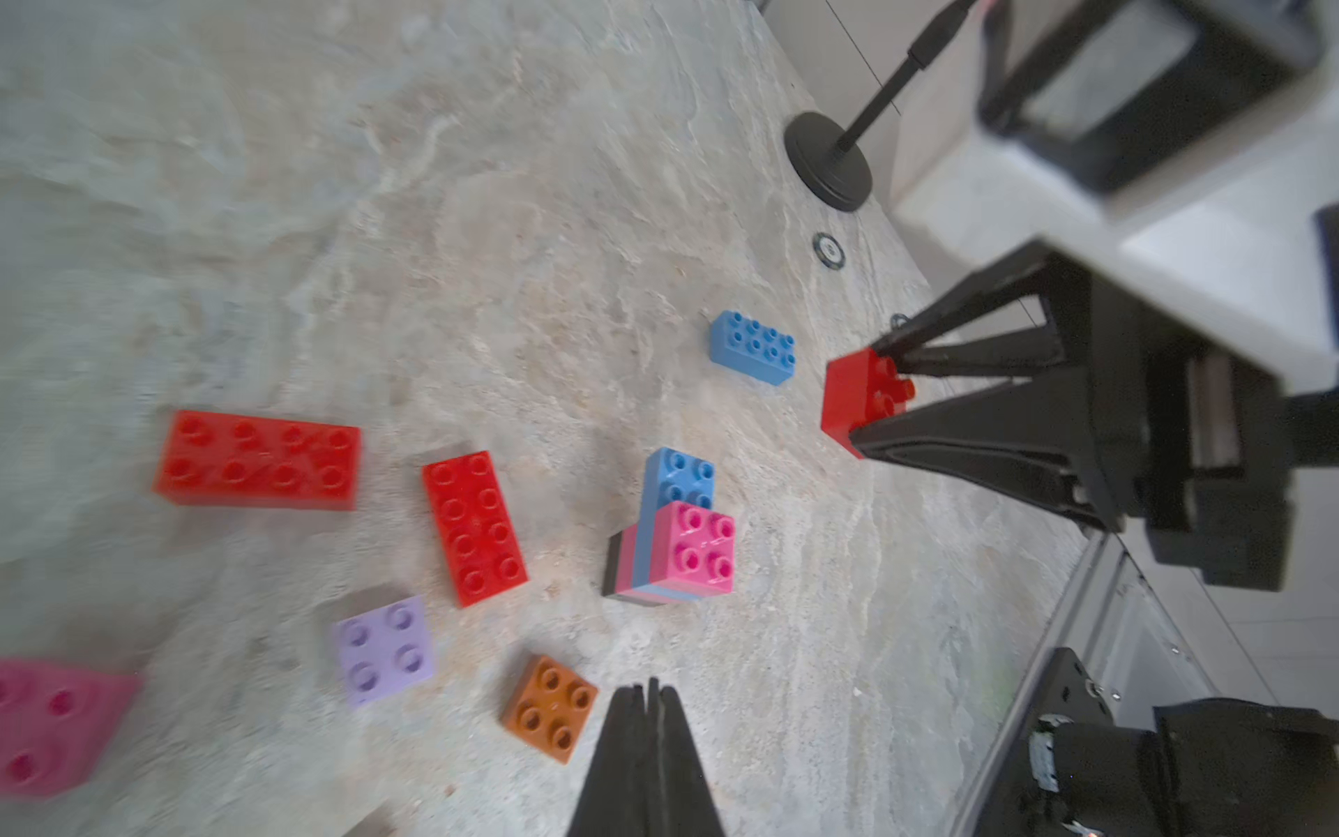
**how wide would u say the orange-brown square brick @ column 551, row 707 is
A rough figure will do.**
0.03 m

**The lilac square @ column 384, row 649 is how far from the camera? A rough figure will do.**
0.18 m

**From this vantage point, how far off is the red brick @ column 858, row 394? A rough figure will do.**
0.19 m

